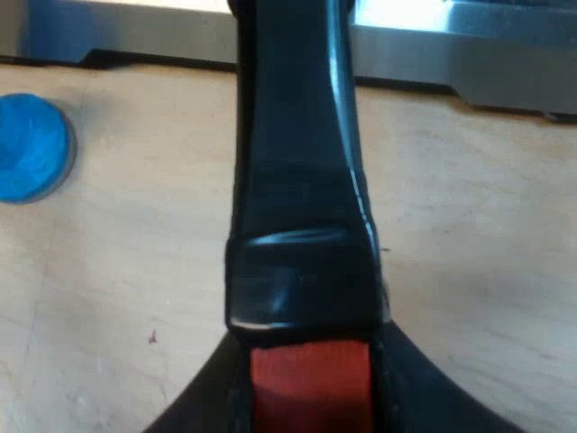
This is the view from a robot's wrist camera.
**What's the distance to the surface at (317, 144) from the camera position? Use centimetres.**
9.2 cm

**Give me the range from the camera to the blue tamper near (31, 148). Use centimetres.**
23.8 cm

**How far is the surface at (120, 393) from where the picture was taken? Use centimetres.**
23.0 cm

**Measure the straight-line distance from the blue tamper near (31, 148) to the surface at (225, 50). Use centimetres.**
9.4 cm

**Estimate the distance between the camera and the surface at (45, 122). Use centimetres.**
24.4 cm

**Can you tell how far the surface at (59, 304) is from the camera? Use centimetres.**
24.1 cm

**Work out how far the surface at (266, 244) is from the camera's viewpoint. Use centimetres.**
8.8 cm

